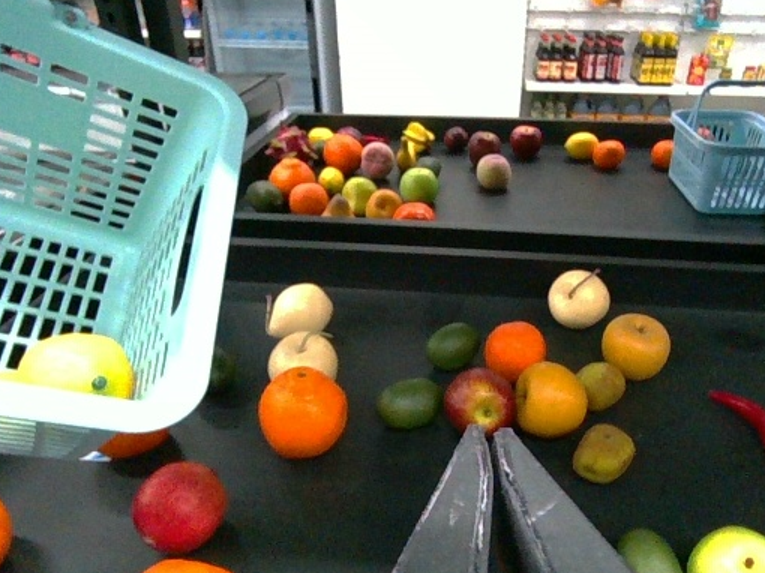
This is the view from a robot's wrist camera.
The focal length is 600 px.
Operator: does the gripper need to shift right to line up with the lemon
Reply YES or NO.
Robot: NO
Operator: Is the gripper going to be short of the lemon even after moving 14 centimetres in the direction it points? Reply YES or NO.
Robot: YES
